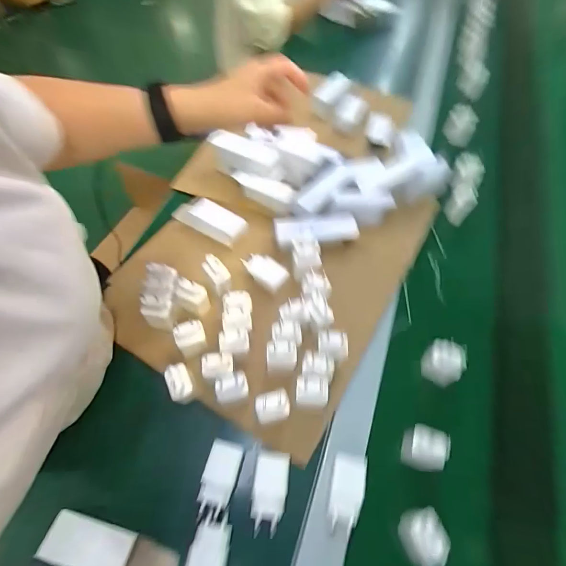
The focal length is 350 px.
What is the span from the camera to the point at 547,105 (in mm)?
1833

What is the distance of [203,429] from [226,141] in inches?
19.63

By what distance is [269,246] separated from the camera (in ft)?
2.08

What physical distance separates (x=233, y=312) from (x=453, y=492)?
0.55 m

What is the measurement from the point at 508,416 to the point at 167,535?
643 mm

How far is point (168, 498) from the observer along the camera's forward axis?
41.5cm

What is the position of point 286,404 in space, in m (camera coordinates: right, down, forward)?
(0.004, 0.148, 0.427)

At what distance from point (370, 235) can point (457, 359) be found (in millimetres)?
263

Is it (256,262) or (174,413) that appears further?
(256,262)

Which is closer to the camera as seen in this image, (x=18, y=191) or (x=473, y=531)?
(x=18, y=191)

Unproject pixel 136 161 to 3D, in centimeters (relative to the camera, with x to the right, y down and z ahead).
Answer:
(-39.6, -32.8, 95.3)

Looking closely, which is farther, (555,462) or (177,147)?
(177,147)

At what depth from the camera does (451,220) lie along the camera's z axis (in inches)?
26.26

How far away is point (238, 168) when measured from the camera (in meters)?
0.64

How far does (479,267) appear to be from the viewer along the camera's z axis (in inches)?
27.71

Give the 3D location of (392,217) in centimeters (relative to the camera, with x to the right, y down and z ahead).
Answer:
(21.0, -12.5, 67.4)

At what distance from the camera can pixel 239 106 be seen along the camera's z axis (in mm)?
360

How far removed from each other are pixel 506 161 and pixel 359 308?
2.12 meters

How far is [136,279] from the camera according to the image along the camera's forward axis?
1.837ft

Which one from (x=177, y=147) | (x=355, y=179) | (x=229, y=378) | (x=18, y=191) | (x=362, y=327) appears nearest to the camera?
(x=18, y=191)

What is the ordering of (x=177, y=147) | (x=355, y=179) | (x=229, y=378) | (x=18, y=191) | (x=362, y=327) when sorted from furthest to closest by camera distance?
(x=177, y=147)
(x=355, y=179)
(x=362, y=327)
(x=229, y=378)
(x=18, y=191)

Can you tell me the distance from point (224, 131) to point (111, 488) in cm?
58.5

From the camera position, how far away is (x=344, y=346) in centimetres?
46.0
